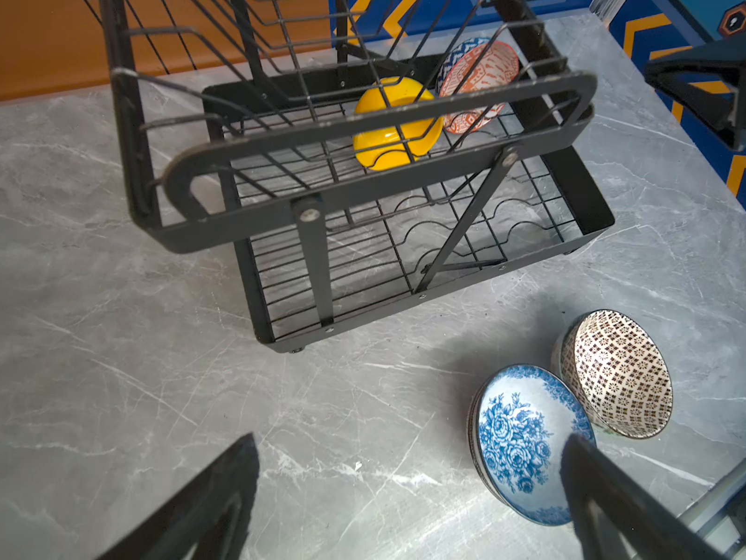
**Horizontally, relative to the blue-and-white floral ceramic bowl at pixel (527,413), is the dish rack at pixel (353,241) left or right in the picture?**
left

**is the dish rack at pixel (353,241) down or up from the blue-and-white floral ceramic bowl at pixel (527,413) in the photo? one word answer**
up

